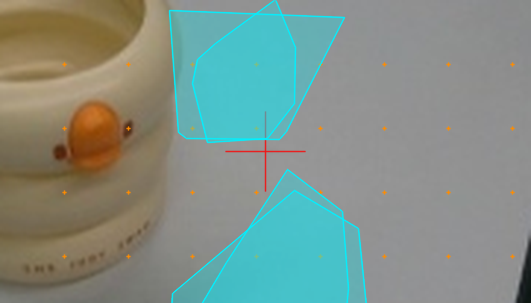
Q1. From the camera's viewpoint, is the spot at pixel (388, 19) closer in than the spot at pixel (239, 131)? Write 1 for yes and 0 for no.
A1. 0

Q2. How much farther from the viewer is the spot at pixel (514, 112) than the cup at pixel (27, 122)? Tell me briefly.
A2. by 190 mm

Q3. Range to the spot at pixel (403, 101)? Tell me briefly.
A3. The spot at pixel (403, 101) sits about 361 mm away.

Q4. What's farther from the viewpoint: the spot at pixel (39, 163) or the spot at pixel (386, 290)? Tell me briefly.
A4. Probably the spot at pixel (386, 290).

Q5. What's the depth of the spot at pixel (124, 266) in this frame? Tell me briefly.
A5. The spot at pixel (124, 266) sits about 256 mm away.

